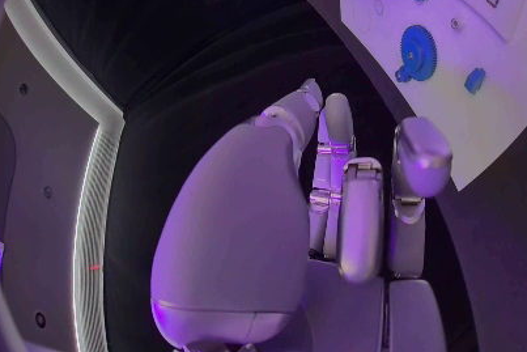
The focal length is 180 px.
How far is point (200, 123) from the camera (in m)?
0.802
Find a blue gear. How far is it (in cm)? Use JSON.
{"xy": [417, 49], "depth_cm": 17.0}
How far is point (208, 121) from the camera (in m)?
0.788
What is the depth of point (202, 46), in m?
1.093
